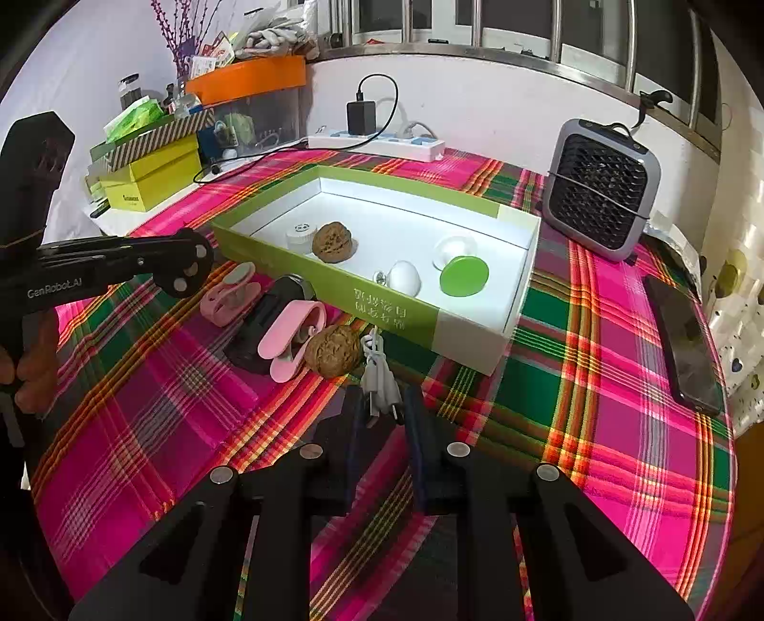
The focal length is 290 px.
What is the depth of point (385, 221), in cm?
26.2
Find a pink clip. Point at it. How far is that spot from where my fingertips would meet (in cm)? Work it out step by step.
Where the fingertips would meet: at (383, 401), depth ~ 12.9 cm
Pink clip: at (301, 320), depth ~ 15.1 cm
Ahead = object depth - fingertip depth = 15.1 - 12.9 = 2.2 cm
Right of the fingertips ~ -4.3 cm
Down from the fingertips ~ -3.7 cm
Straight-line distance = sqrt(ahead**2 + right**2 + down**2) = sqrt(2.2**2 + (-4.3)**2 + (-3.7)**2) = 6.1 cm
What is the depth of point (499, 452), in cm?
12.3
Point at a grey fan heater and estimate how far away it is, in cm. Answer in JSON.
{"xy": [603, 182], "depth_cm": 19.5}
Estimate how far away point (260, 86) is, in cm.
38.6
